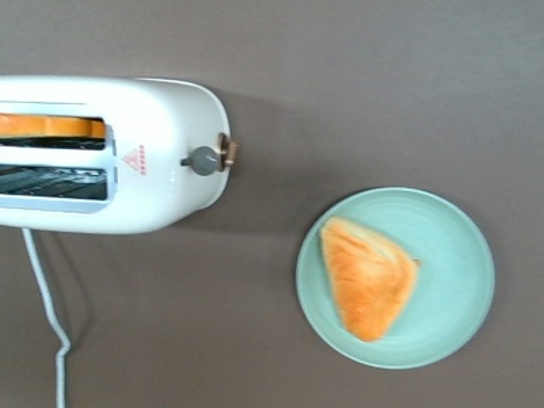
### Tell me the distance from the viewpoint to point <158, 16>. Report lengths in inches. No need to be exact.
22

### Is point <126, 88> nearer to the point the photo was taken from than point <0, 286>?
Yep

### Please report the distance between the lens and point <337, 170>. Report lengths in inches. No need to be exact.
22

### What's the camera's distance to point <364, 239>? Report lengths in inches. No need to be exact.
21

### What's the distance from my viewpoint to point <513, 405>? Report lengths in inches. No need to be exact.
22

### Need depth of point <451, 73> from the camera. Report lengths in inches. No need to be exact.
20

